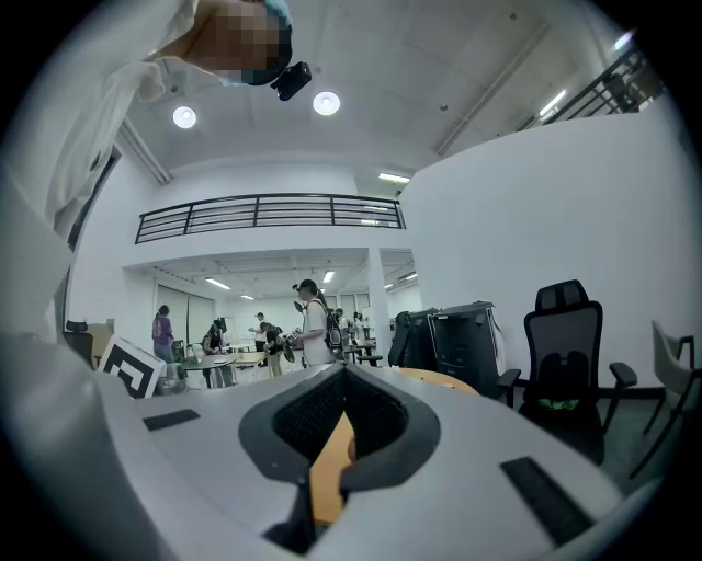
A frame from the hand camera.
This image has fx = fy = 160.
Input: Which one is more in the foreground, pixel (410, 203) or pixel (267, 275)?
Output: Pixel (410, 203).
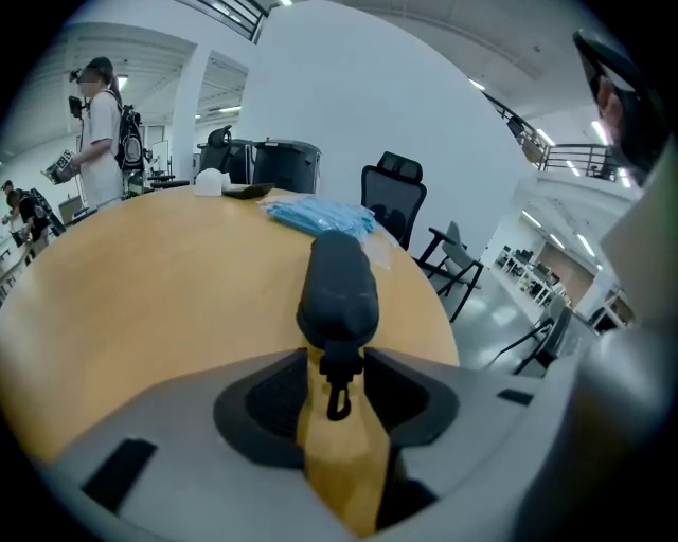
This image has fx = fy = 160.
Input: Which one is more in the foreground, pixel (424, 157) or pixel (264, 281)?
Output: Pixel (264, 281).
